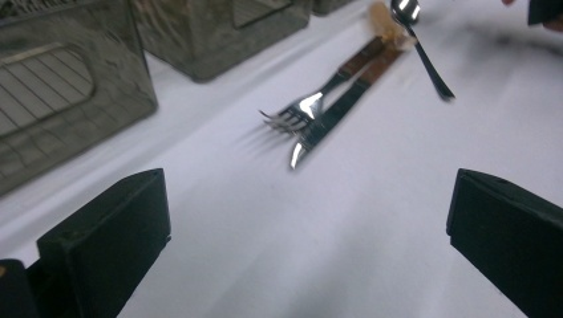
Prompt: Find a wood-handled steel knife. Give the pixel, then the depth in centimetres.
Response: <328, 119>, 20.5 cm

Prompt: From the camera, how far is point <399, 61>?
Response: Estimated at 27.5 cm.

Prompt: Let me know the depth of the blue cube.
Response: I don't see a blue cube.

